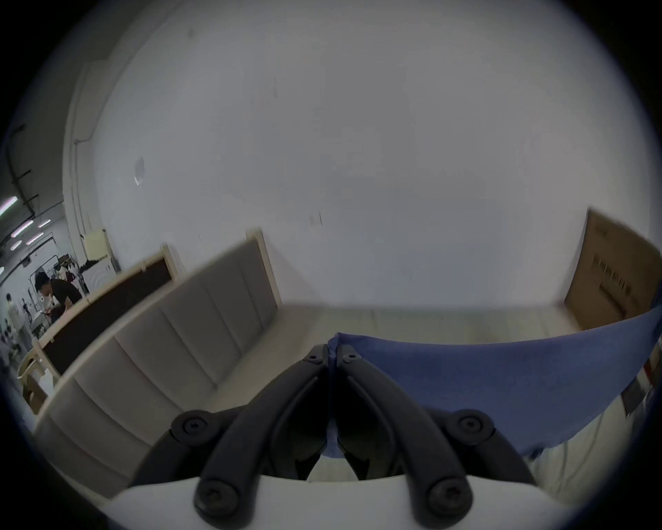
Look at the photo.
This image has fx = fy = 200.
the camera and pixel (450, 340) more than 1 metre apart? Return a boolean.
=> false
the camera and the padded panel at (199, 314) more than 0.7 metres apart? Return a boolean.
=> false
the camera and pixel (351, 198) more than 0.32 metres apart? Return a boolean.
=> true
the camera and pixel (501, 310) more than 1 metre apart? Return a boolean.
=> false
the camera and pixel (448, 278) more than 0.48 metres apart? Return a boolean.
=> true
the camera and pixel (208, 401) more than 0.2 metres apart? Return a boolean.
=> true
